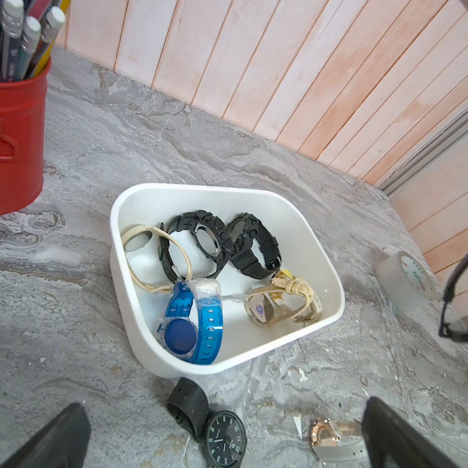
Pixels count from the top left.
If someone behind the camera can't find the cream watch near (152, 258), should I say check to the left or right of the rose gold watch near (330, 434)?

left

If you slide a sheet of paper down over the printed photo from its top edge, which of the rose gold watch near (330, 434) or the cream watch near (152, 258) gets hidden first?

the cream watch

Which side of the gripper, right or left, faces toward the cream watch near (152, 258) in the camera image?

left

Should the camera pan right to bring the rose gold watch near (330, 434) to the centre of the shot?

yes

